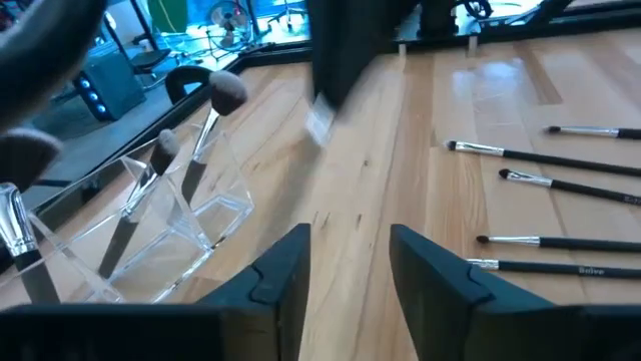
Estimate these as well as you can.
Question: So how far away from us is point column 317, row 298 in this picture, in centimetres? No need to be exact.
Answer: 21 cm.

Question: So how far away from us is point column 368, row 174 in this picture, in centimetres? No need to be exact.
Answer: 30 cm.

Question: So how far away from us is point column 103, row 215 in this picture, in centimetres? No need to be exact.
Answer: 33 cm.

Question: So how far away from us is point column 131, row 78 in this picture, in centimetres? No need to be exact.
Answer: 315 cm.

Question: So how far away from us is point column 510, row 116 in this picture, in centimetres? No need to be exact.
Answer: 33 cm.

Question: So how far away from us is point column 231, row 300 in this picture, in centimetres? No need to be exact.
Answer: 6 cm.

